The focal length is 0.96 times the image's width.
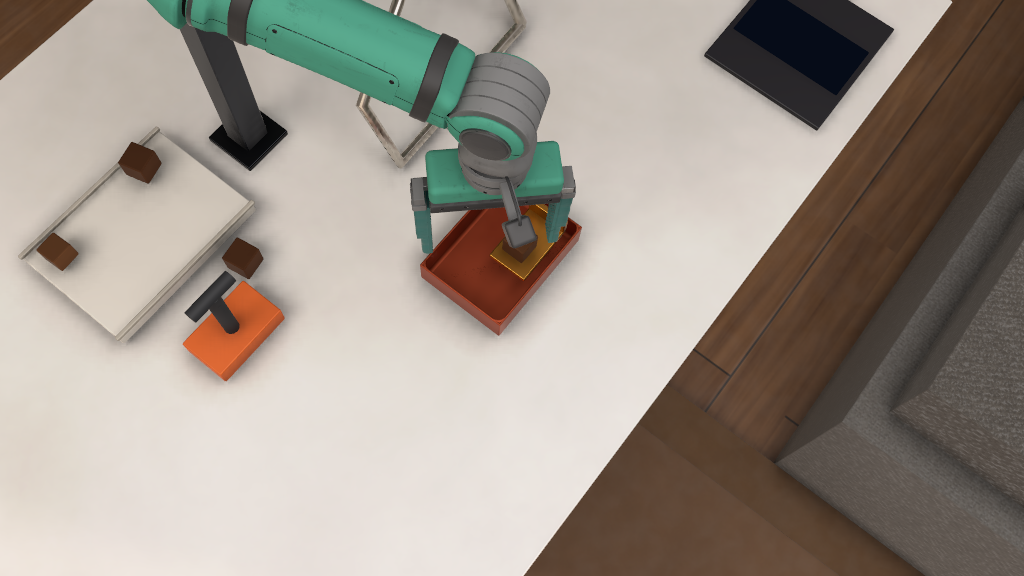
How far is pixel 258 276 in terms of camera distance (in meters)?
1.175

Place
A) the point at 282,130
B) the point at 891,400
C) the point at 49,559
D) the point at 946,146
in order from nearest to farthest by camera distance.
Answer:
the point at 49,559 → the point at 282,130 → the point at 891,400 → the point at 946,146

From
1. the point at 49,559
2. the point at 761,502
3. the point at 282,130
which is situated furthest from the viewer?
the point at 761,502

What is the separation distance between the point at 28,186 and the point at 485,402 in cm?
62.2

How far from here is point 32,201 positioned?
1.196 meters

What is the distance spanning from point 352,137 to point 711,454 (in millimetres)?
993

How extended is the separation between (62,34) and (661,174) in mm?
800

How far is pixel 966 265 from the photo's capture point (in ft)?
5.386

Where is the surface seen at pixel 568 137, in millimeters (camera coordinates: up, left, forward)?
(193, -73, 1261)

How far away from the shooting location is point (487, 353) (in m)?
1.154

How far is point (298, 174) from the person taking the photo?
122.5cm

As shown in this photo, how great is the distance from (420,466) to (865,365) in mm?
925

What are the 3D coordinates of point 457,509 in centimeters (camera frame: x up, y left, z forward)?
(-24.6, 6.1, 108.9)

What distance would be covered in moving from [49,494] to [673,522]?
1116mm

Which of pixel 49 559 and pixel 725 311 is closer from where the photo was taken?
pixel 49 559

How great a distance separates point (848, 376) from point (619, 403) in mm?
800

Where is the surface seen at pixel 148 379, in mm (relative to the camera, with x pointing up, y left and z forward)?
(-105, 417, 1125)

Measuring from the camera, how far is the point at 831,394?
5.947 ft

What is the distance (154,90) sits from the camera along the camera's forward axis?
1.257 meters

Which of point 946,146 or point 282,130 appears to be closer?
point 282,130

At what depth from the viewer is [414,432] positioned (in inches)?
43.99

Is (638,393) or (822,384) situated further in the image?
(822,384)

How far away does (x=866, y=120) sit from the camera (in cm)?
217.4
